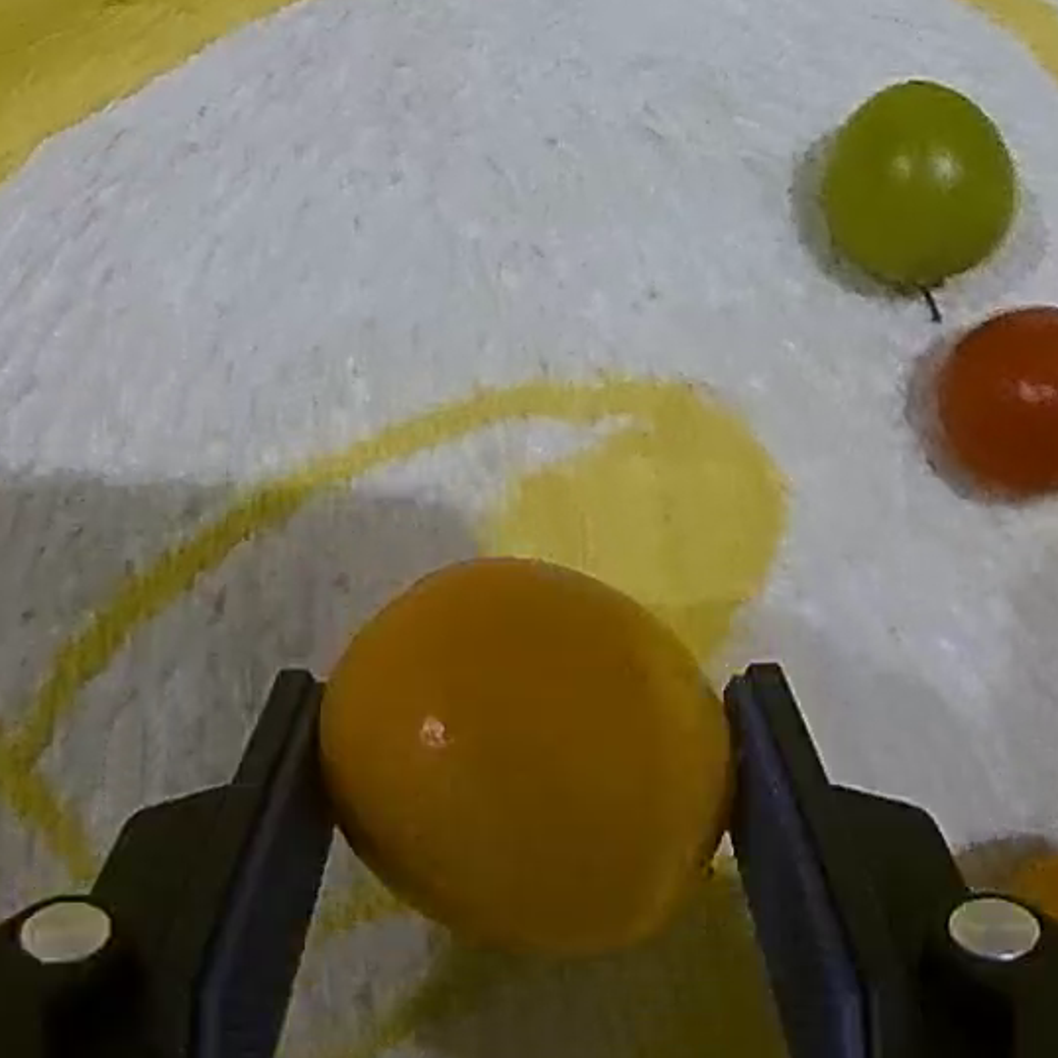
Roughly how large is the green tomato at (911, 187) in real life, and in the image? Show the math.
Physical span ≈ 2.8 cm
Endpoints: (868, 101), (955, 275)
Span in the image = √((955 - 868)² + (275 - 101)²) = 195 px
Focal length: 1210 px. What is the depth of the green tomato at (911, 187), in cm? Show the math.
Distance from the camera = focal length · physical span / span in the image = 1210 · 2.8 / 195 = 17.4 cm
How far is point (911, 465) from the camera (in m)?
0.172
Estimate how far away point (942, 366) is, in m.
0.167
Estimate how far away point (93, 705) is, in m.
0.145
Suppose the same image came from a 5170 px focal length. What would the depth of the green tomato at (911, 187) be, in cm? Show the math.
Distance from the camera = focal length · physical span / span in the image = 5170 · 2.8 / 195 = 74.2 cm
